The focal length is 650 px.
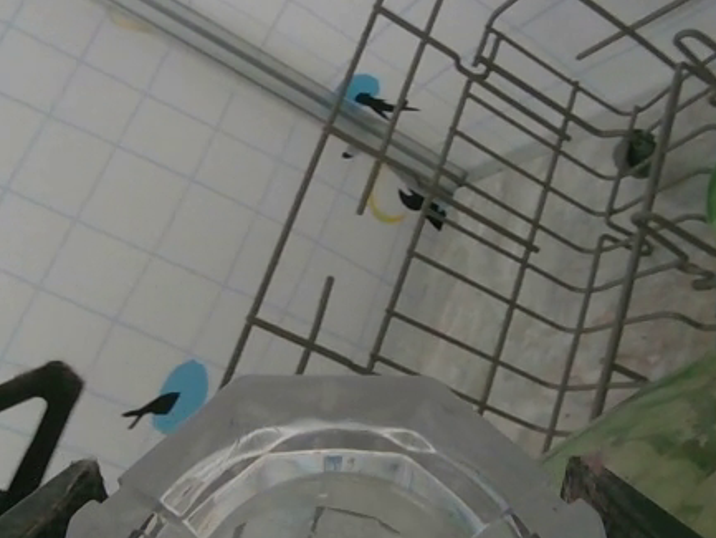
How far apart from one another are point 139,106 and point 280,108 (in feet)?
0.536

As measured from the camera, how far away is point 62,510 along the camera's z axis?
0.247 ft

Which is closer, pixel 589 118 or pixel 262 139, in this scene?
pixel 589 118

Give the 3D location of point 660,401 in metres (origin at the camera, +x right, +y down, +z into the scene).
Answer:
(0.115, 0.050, 0.252)

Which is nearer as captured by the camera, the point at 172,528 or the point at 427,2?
the point at 172,528

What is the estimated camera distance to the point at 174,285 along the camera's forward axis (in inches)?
27.47

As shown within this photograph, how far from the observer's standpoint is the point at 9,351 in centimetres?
62.5

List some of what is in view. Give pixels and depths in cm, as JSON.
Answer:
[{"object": "rack", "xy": [425, 37], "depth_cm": 40.9}]

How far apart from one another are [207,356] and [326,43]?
0.359m

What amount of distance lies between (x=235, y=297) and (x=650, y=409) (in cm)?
53.7

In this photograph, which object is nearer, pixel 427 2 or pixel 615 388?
pixel 615 388

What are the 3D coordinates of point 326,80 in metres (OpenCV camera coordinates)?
(-0.037, -0.217, 0.743)

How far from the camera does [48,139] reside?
2.155ft

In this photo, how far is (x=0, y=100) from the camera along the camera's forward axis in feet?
2.102

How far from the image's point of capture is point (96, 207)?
0.672 m

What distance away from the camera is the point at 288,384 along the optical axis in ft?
0.295

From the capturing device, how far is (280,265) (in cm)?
74.9
